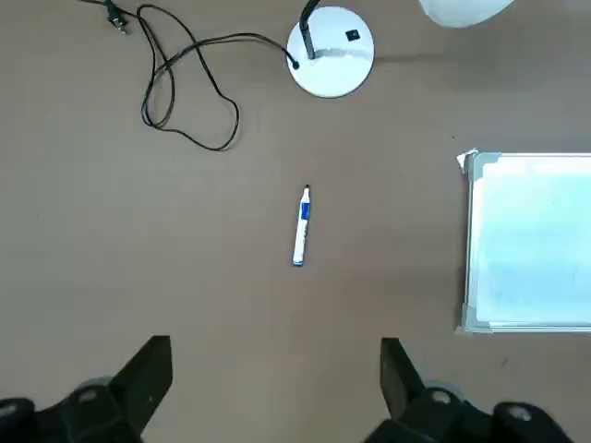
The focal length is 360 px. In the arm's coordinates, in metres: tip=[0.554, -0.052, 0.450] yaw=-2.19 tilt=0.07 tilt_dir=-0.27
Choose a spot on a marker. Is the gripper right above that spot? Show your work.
Marker: pixel (301, 226)
Where the gripper would land: (302, 240)
Error right in the picture ≈ -0.003 m
Error up in the picture ≈ 0.023 m
Picture right, in the arm's axes = (cos(yaw), sin(yaw)) = (cos(-2.19), sin(-2.19)) = (-0.580, -0.814)
Picture up, in the arm's axes = (-sin(yaw), cos(yaw)) = (0.814, -0.580)
Move = error right * picture right + error up * picture up = -0.003 * (-0.580, -0.814) + 0.023 * (0.814, -0.580) = (0.020, -0.011) m
Target = tip + move = (0.554, -0.052) + (0.020, -0.011) = (0.574, -0.063) m
Distance to move = sqrt(0.020^2 + (-0.011)^2) = 0.023 m
Lined up (within 0.02 m)? 0.023 >= 0.02, so no
